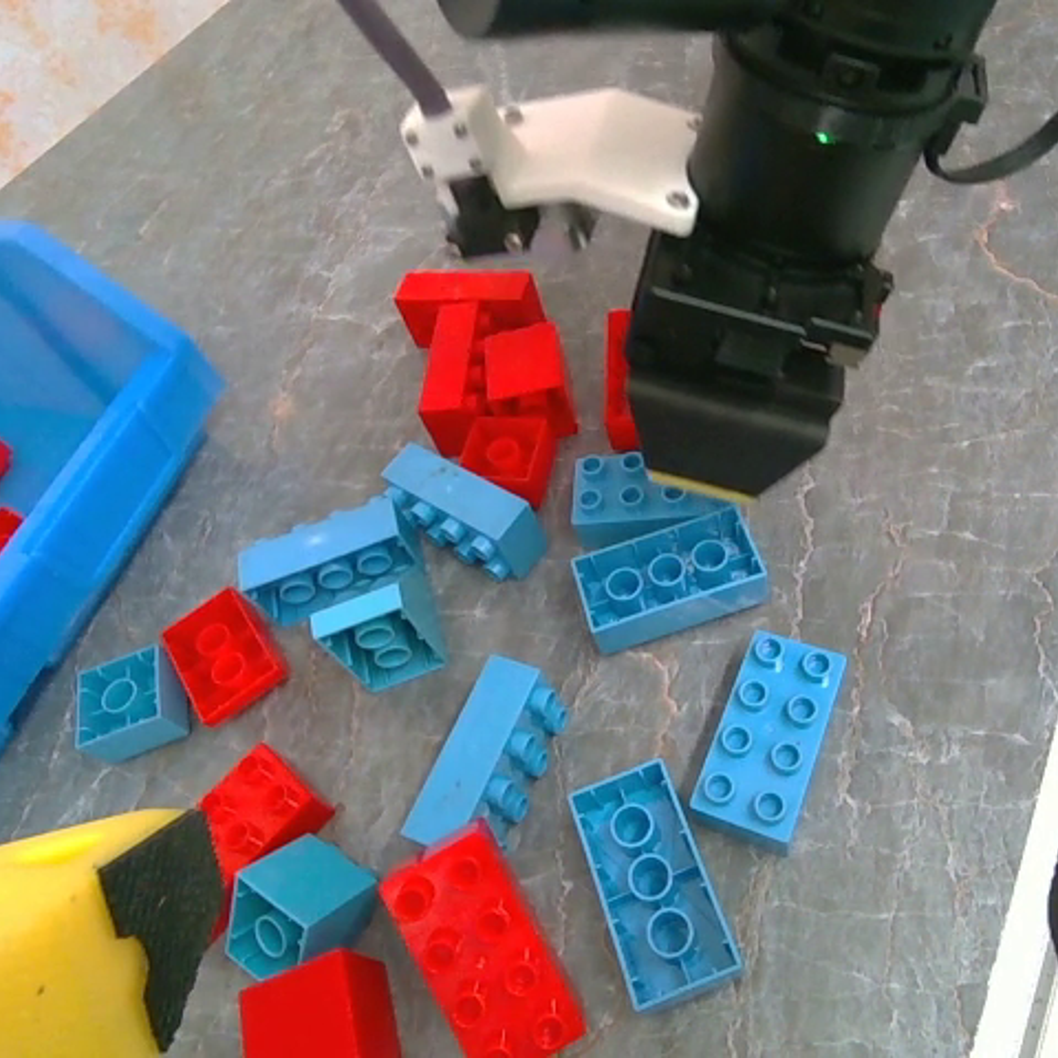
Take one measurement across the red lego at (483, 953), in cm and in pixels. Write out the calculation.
True size ≈ 3.3 cm
Opposite edges: (429, 983), (536, 926)
Apparent size = sqrt((536 - 429)^2 + (983 - 926)^2) = 121 px
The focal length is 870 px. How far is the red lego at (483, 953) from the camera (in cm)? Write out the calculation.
Depth = focal length * true size / apparent size = 870 * 3.3 / 121 = 23.7 cm
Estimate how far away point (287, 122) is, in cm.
56.9
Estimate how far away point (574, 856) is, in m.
0.280
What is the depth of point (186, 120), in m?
0.595
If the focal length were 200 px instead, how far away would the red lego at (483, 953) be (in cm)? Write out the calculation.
Depth = focal length * true size / apparent size = 200 * 3.3 / 121 = 5.5 cm
